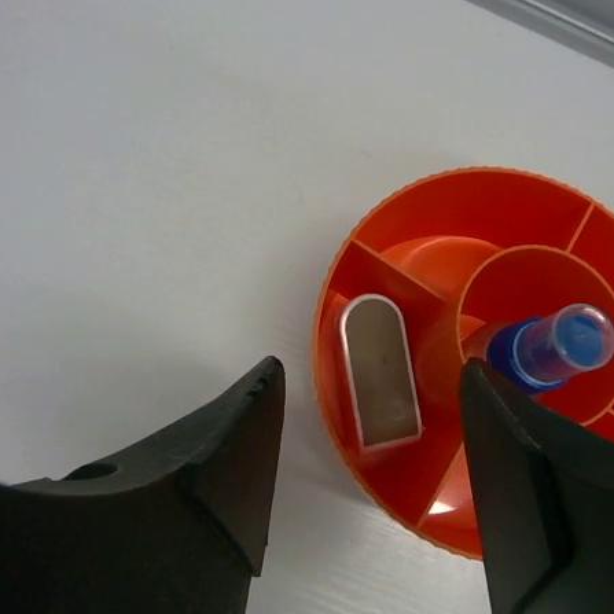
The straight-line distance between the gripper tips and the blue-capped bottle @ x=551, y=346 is 4.8 cm.
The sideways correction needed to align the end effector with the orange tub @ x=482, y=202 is 4.9 cm to the right.
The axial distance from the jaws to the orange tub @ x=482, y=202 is 10.6 cm.
